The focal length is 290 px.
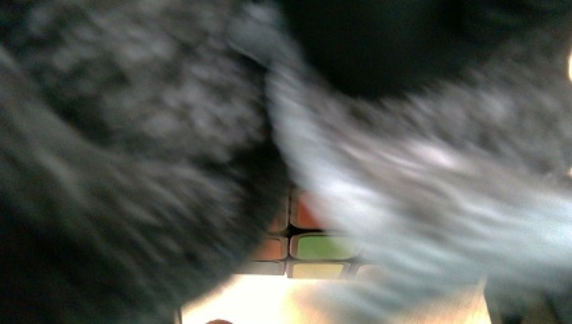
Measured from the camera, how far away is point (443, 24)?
0.038 meters

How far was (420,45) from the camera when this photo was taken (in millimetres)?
40

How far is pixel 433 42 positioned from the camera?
39 mm

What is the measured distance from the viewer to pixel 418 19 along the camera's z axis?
0.037 metres

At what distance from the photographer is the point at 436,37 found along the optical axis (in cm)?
3.9

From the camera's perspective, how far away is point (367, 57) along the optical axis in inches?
1.61
